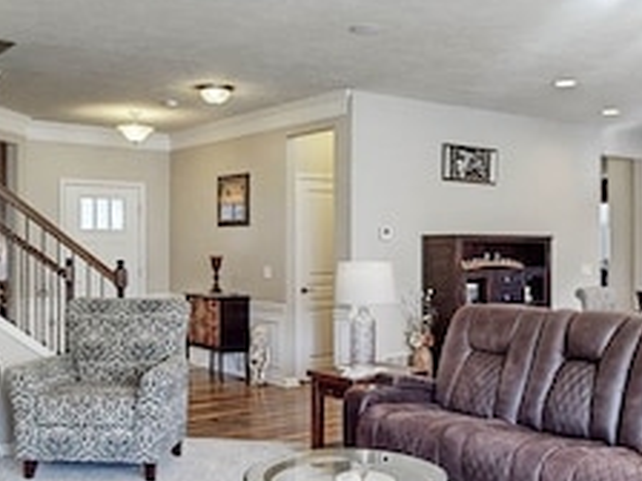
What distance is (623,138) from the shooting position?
9579 millimetres

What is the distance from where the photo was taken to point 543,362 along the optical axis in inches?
159

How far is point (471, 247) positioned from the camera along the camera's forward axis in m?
7.90

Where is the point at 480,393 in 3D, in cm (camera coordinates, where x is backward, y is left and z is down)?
(-426, -80, 77)

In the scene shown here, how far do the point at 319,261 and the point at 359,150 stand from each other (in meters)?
1.59

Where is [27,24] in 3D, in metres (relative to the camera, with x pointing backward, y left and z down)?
(-5.35, 1.69, -1.24)

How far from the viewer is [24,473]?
4.94 meters

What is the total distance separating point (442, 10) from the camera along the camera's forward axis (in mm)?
4884

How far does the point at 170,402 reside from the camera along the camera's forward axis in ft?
16.3

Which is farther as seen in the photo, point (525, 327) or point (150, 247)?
point (150, 247)

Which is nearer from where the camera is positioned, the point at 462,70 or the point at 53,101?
the point at 462,70

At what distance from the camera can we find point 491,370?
14.0ft

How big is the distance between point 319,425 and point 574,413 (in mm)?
1907

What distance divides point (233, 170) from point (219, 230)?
677 mm

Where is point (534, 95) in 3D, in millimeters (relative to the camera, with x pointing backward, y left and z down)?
(-7350, -1808, -1200)

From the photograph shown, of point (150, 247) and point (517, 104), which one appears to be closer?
point (517, 104)

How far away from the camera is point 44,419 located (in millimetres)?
4880

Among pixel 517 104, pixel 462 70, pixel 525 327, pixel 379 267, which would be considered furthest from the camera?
pixel 517 104

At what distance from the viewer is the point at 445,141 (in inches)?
308

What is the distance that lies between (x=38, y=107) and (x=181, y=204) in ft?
6.51

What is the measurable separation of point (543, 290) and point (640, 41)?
3.16 m

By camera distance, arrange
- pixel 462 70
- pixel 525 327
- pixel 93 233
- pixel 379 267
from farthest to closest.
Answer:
pixel 93 233 → pixel 462 70 → pixel 379 267 → pixel 525 327

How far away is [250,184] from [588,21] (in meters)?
4.25
